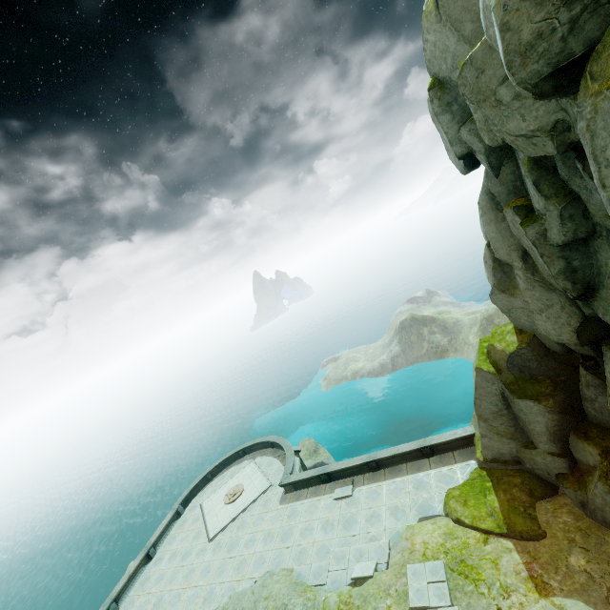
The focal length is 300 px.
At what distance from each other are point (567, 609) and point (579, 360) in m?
9.14

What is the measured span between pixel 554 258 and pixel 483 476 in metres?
12.0

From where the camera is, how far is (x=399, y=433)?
46.7 metres

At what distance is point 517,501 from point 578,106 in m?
15.8

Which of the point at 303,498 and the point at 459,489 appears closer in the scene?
the point at 459,489

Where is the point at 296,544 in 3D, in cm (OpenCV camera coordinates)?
(-49, 1437, 1828)

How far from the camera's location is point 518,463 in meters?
14.9

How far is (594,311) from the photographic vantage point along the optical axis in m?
9.73

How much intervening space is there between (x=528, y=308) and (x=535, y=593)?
401 inches

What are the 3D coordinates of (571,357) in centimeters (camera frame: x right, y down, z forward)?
(1226, 243, 1404)

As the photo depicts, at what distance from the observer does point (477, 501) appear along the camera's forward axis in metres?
14.4

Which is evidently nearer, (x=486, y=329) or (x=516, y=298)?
(x=516, y=298)

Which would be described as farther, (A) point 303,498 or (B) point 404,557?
(A) point 303,498

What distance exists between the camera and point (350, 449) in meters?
47.1

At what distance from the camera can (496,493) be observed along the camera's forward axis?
1414cm

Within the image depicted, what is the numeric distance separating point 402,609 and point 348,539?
4.98 m

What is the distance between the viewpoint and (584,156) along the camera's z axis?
5.91 m

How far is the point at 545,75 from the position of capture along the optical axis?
4.06 m

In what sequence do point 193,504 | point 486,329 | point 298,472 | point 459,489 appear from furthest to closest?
1. point 486,329
2. point 193,504
3. point 298,472
4. point 459,489

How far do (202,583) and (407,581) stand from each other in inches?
542

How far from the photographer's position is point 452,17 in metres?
9.09

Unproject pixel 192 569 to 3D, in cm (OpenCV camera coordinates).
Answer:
(-769, 1801, 2077)

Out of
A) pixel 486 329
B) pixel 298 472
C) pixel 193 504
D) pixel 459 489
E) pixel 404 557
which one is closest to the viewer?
pixel 404 557
